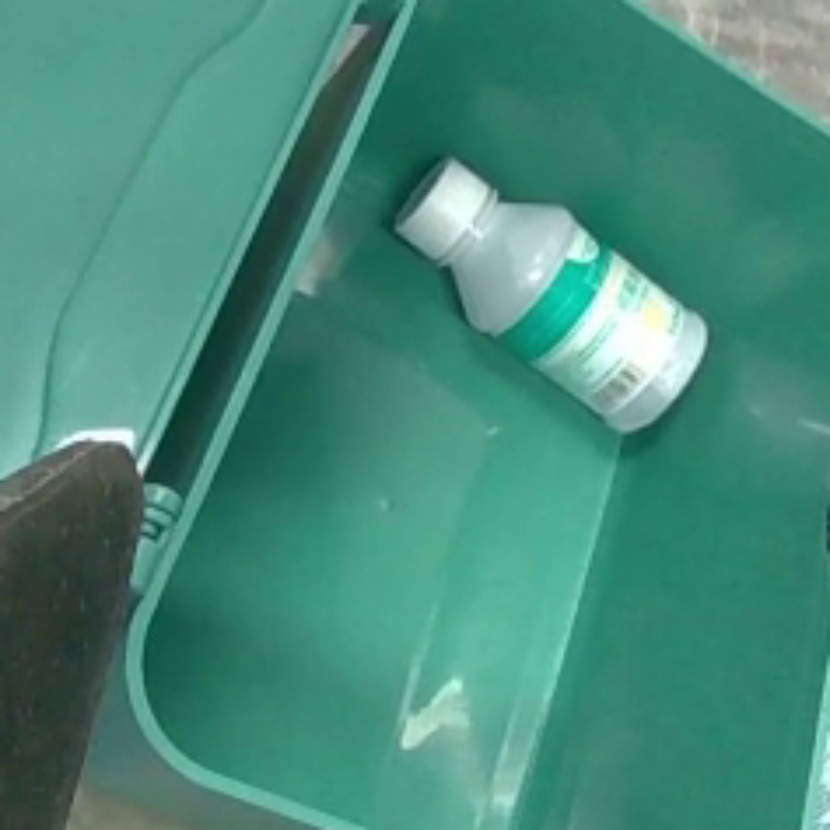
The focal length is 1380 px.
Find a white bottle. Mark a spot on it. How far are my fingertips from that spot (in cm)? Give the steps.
Where the fingertips would meet: at (543, 484), depth ≈ 14.9 cm
White bottle: at (548, 285), depth ≈ 41.2 cm
Ahead = object depth - fingertip depth = 41.2 - 14.9 = 26.3 cm
Right of the fingertips ≈ 0.4 cm
Down from the fingertips ≈ -2.6 cm
Distance = √(ahead² + right² + down²) = √(26.3² + 0.4² + (-2.6)²) = 26.4 cm
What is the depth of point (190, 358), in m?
0.267
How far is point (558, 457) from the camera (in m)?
0.443
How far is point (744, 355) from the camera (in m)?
0.416
